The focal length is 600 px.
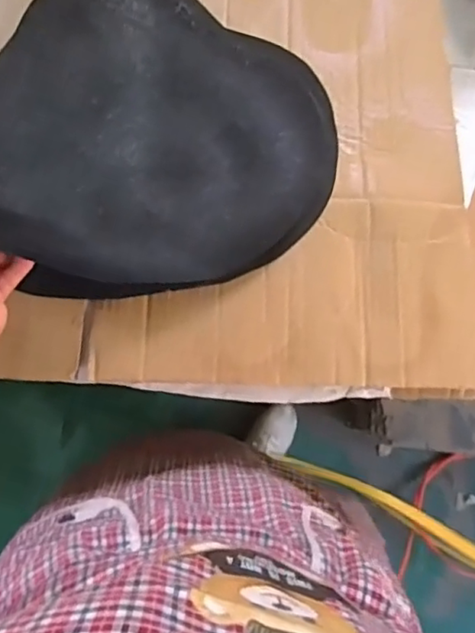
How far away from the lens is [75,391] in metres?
1.24

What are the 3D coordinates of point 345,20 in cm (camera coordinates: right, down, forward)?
(12.0, -32.7, 62.2)

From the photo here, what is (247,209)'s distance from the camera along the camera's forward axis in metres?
0.56

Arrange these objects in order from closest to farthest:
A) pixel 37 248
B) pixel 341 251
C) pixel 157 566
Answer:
pixel 157 566
pixel 37 248
pixel 341 251

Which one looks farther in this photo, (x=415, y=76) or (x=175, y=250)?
(x=415, y=76)

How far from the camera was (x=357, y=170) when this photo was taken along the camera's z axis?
1.970 ft

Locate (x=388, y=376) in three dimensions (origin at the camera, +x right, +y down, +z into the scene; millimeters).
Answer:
(145, 55, 587)

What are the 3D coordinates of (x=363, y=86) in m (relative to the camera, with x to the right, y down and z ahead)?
(0.135, -0.247, 0.612)

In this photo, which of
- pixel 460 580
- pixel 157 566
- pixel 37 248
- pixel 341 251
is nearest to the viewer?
pixel 157 566

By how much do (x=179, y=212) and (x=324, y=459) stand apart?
2.765 ft

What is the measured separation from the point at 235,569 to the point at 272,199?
342 mm

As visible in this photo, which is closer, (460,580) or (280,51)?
(280,51)

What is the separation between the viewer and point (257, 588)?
0.31m

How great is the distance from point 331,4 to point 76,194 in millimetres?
355

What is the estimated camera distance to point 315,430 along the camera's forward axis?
1.27m

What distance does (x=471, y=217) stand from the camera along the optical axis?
0.61 metres

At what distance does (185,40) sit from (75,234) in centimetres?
22.9

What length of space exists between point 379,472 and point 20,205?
98.2 centimetres

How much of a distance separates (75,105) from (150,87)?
0.247 feet

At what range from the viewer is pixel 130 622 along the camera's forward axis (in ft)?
0.81

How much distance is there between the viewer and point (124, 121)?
0.56m

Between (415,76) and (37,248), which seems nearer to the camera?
(37,248)

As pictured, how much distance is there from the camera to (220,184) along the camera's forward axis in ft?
1.84
